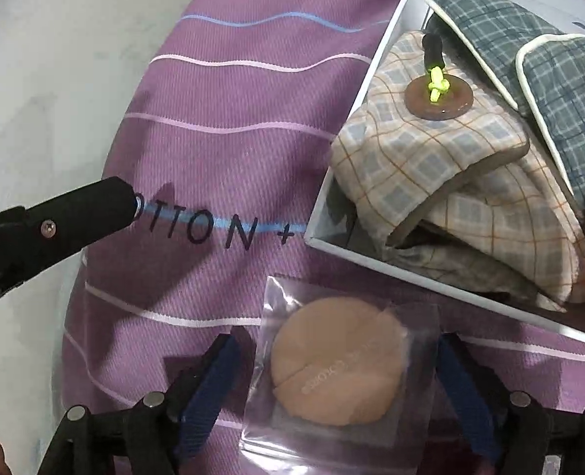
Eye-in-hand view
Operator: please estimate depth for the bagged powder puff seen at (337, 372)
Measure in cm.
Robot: 9.7 centimeters
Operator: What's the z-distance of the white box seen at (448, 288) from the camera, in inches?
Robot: 3.1 inches
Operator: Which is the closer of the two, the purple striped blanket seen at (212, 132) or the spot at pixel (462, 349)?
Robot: the spot at pixel (462, 349)
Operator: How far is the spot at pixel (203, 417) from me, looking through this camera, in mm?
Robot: 76 millimeters
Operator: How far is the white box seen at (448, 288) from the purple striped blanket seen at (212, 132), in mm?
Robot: 116 millimeters
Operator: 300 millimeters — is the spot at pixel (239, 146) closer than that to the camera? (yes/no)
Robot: yes
